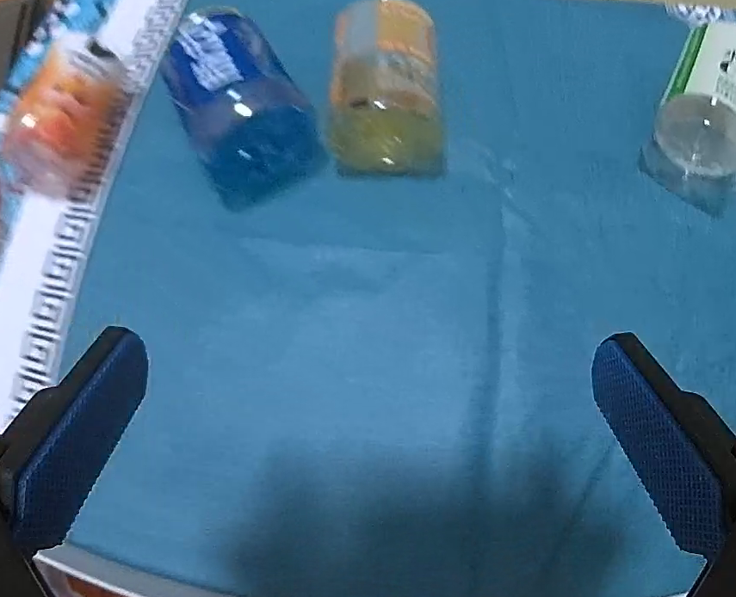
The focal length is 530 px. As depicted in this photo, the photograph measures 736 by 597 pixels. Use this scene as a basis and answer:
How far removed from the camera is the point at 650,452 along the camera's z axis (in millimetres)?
89

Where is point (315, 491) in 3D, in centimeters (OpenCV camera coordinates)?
(-2.4, 9.1, 23.4)

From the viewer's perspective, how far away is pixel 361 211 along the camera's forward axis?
10.92 inches

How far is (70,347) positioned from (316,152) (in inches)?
6.93

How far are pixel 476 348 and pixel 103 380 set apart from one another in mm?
191

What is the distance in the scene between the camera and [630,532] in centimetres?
22.1

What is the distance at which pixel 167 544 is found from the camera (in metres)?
0.224

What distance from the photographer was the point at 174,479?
0.235m

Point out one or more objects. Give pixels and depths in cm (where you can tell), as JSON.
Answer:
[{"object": "orange-printed clear cup", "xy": [67, 111]}, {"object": "teal tablecloth", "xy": [377, 310], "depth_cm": 26.1}, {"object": "pale green label", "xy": [708, 107], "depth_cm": 22.9}, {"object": "blue-tinted clear cup", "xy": [239, 115]}, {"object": "orange label", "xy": [383, 85], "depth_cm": 23.3}]

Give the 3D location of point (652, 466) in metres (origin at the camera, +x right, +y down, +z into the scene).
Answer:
(0.053, 0.035, 0.088)

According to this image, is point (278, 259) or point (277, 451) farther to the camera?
point (278, 259)

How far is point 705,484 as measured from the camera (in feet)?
0.227

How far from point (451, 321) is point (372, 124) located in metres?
0.103

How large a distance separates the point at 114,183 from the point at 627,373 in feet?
0.945

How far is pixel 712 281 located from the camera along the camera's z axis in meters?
0.258

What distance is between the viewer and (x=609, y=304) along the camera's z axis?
0.258m

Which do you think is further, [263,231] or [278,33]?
[278,33]
